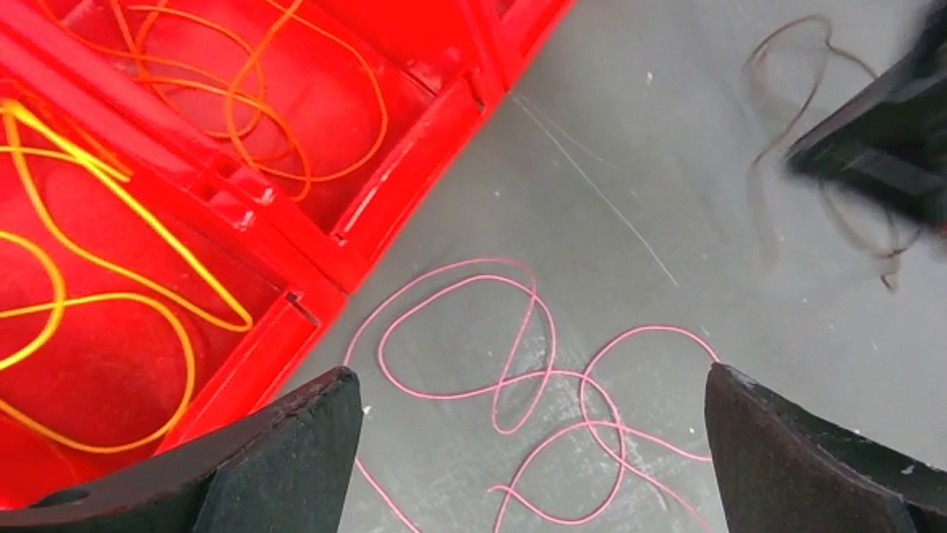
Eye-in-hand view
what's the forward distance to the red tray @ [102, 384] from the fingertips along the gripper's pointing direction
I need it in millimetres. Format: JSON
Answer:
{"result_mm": 57}
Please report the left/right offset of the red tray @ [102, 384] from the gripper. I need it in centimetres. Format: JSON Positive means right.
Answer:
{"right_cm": -17.7}
